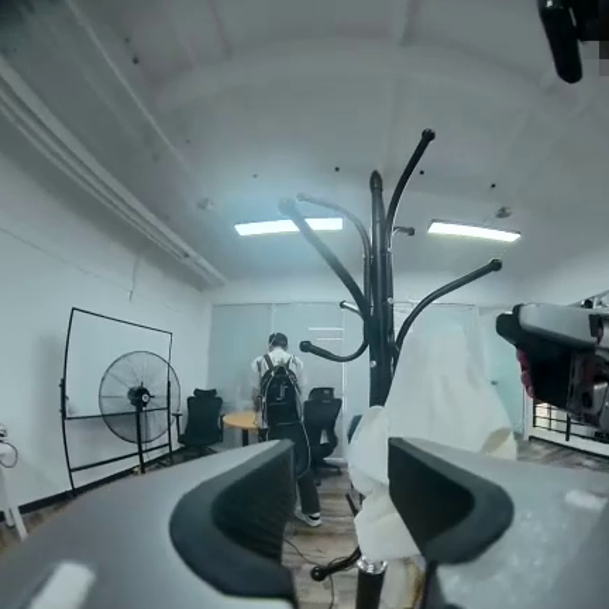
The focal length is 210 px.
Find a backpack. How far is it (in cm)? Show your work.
Pixel: (281, 391)
Endpoints: (279, 363), (279, 423)
Apparent size = 423 - 363 = 60 px
Actual size ~ 46.3 cm
Distance from the camera = focal length * actual size / apparent size = 210 * 46.3 / 60 = 162.1 cm
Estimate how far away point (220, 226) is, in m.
2.661
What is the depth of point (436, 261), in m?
3.108
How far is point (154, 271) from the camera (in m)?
2.158
